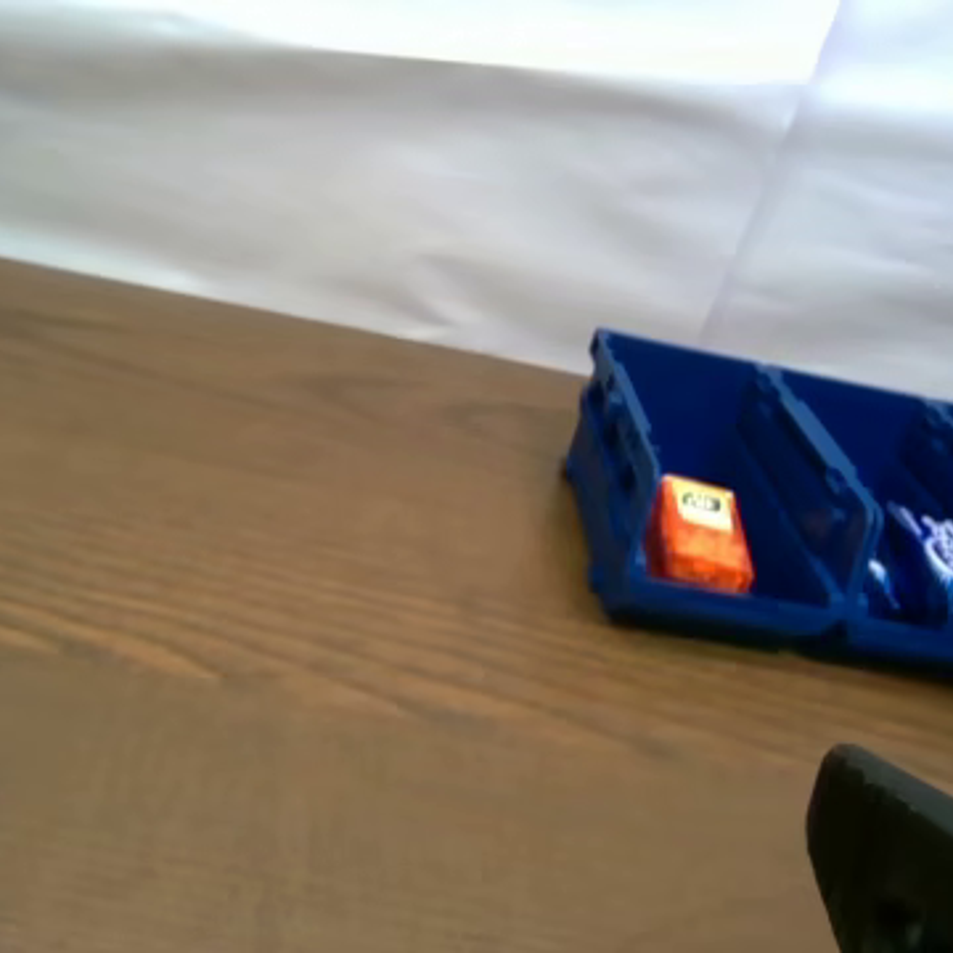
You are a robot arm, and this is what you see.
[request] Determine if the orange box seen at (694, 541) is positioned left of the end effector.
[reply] Nope.
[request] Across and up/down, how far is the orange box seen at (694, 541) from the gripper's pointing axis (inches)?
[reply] 4.8 to the right; 4.7 down
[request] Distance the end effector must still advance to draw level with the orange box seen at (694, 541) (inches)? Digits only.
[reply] 10.4
